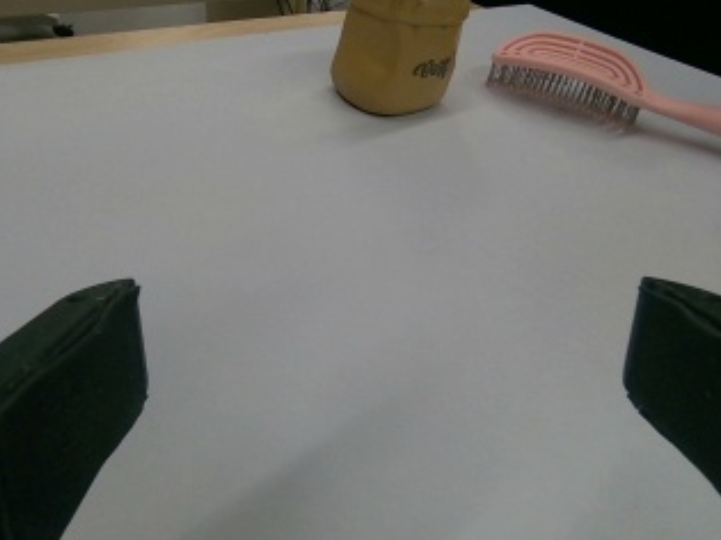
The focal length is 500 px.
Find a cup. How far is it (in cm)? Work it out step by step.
Location: (401, 53)
Edge pixels: (342, 32), (455, 62)
Apparent size = √((455 - 342)² + (62 - 32)²) = 117 px
True size ≈ 7.7 cm
Distance = focal length · true size / apparent size = 500 · 7.7 / 117 = 32.9 cm
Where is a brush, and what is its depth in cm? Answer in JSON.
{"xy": [580, 69], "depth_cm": 36.7}
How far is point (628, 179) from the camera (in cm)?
31.5
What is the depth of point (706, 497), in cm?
15.8
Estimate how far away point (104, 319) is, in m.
0.07
